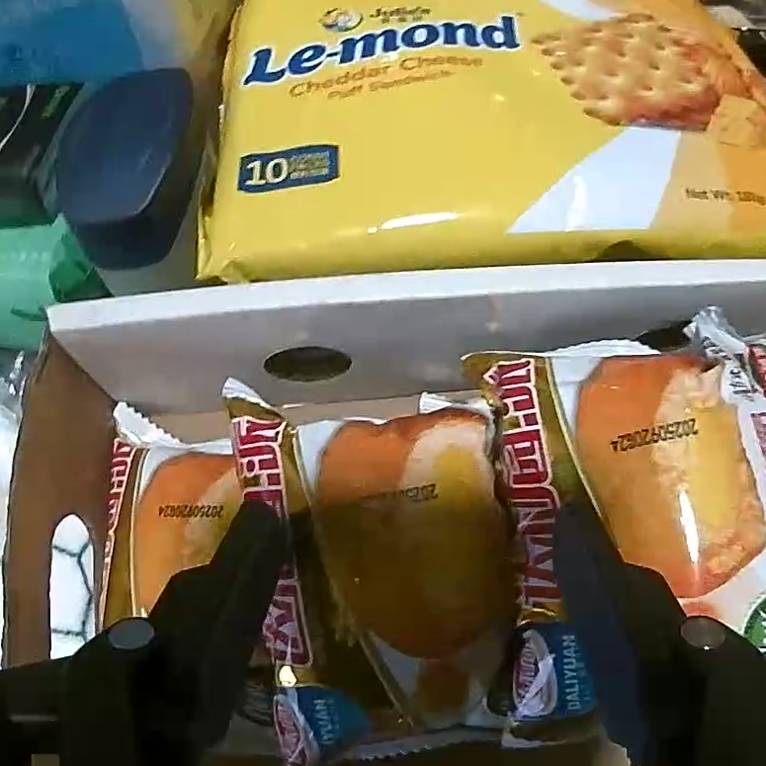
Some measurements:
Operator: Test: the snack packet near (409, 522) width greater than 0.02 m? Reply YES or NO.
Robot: YES.
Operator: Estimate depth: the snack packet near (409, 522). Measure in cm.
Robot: About 12.2 cm.
